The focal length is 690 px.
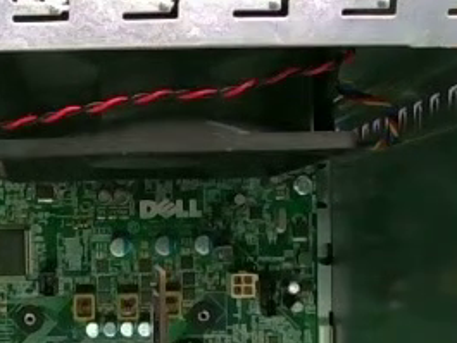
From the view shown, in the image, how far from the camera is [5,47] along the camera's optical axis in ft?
0.442

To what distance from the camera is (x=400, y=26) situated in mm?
149

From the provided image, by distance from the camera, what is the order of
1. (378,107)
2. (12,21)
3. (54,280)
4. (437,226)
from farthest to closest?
(54,280) > (378,107) > (437,226) > (12,21)

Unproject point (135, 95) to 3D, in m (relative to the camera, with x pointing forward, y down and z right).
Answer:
(0.153, -0.017, -0.021)

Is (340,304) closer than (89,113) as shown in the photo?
No

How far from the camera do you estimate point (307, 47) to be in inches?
5.81

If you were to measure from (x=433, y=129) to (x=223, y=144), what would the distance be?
0.084 m

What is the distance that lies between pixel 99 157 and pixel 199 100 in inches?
1.04

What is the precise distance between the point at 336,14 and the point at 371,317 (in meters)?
0.150

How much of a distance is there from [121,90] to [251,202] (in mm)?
155

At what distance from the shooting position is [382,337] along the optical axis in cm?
25.4

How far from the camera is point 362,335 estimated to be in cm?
27.2

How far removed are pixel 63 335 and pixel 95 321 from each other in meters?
0.016

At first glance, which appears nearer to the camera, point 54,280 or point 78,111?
point 78,111

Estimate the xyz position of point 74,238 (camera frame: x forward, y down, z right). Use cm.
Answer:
(28.7, 2.9, -6.6)

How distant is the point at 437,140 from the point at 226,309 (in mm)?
123

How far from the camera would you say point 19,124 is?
0.480ft

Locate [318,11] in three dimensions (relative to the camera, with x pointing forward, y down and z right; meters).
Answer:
(0.145, -0.032, 0.017)

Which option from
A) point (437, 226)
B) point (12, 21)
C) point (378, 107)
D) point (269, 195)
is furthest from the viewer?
point (269, 195)

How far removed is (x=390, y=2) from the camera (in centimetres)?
14.8

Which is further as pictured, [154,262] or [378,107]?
[154,262]

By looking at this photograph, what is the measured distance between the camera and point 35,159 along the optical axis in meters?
0.151

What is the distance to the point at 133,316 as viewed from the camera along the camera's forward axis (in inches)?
11.12
